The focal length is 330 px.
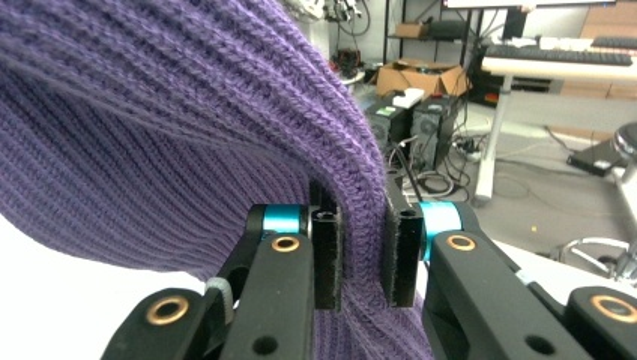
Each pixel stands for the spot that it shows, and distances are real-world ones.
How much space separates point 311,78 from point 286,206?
3.4cm

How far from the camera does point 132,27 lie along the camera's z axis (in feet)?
0.22

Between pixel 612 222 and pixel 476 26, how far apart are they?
77.87 inches

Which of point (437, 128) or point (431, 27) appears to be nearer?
point (437, 128)

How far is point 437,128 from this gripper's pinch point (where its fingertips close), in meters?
1.67

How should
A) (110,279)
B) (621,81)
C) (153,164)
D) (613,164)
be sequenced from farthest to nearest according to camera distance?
(613,164), (621,81), (110,279), (153,164)

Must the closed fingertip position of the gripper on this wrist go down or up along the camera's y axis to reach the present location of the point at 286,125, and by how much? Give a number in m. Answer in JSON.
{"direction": "up", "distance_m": 0.019}

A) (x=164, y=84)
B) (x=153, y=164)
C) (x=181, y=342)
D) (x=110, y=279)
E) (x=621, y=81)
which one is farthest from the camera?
(x=621, y=81)

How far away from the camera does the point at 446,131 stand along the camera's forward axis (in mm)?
1758

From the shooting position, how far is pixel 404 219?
79mm

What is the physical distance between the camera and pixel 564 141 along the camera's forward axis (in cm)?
205.6

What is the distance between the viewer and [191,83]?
0.07 meters

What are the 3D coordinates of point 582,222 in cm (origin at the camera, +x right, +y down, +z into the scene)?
(114.2, 18.9, 140.3)

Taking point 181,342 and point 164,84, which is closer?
point 181,342

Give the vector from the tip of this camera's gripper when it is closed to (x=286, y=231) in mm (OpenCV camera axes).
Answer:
(-17, 7, -31)

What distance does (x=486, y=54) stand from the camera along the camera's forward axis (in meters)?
1.27

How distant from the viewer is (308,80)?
7.7 centimetres

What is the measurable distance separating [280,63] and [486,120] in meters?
2.67

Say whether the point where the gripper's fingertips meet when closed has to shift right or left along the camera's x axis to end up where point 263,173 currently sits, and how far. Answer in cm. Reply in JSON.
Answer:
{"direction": "left", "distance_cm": 2.7}

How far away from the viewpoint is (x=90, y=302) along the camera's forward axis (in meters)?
0.35

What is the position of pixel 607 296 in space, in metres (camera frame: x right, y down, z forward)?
(0.048, 0.019, 0.054)

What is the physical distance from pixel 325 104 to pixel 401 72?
2.66 metres

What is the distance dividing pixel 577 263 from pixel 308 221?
142.2cm

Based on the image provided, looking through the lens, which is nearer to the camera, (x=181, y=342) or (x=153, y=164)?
(x=181, y=342)

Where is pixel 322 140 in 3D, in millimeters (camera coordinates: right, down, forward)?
(1, -10, 80)

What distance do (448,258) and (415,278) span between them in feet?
0.07

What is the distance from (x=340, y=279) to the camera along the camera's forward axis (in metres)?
0.09
